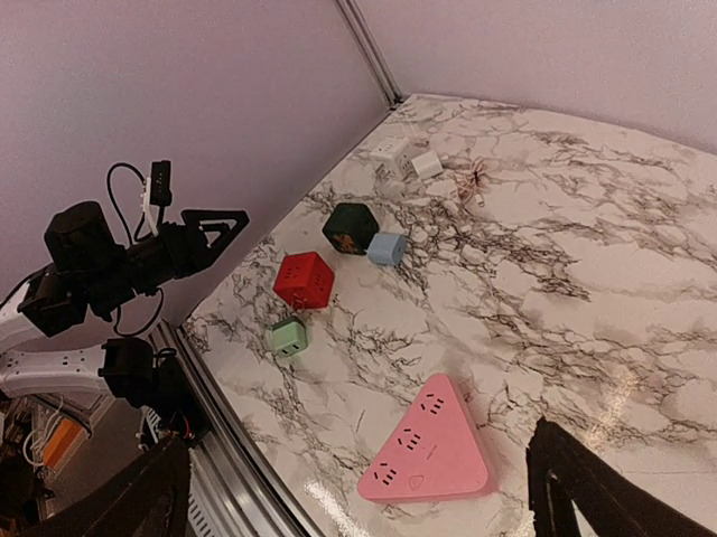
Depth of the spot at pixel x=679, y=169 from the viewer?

0.393 m.

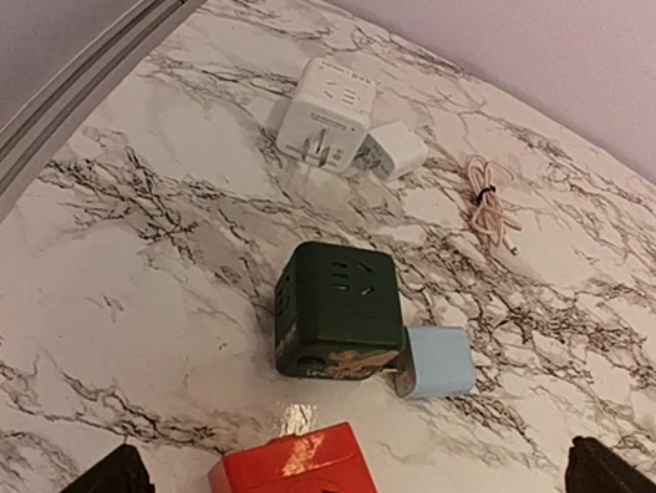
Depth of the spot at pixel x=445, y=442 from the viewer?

0.282 m.

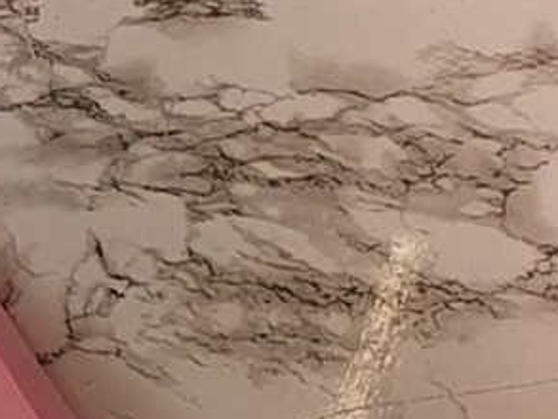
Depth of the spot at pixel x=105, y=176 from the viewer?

0.277 m.

